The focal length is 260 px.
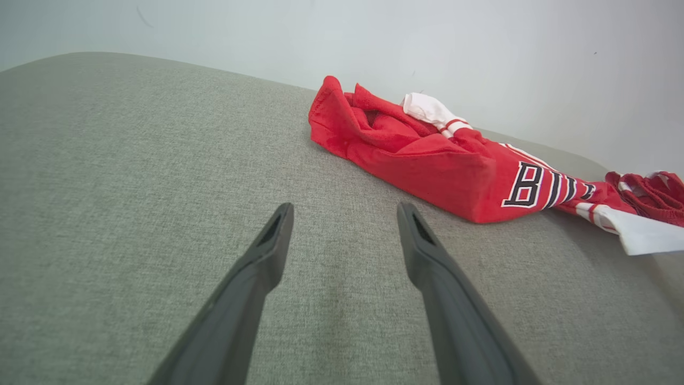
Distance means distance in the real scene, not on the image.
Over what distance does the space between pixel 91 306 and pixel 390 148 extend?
0.671ft

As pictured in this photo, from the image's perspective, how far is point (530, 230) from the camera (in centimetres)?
23.2

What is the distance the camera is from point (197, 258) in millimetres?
141

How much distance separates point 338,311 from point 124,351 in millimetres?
99

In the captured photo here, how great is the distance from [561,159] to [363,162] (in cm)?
43.2

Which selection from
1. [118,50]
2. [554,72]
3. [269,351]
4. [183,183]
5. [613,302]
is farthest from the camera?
[554,72]

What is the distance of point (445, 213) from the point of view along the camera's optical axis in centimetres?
21.8

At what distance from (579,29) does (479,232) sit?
617 millimetres

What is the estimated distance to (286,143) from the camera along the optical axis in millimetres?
233

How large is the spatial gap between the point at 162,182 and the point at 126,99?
0.12 m

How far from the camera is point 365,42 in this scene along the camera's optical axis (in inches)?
19.47

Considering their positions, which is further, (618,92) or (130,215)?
(618,92)

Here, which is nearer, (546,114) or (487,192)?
(487,192)

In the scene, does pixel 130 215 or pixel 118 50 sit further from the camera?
pixel 118 50

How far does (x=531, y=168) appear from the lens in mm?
224

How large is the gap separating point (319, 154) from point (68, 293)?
0.583 feet

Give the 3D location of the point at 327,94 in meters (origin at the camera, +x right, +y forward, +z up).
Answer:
(-0.010, 0.211, 0.073)

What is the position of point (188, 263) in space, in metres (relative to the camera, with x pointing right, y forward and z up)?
(-0.081, 0.138, -0.042)

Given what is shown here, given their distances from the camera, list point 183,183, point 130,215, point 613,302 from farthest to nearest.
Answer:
1. point 613,302
2. point 183,183
3. point 130,215

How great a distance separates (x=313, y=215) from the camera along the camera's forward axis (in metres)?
0.18

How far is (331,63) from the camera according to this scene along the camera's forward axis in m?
0.51

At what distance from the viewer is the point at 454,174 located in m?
0.19

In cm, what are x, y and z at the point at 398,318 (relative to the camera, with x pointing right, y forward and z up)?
(3.3, 14.8, -7.6)
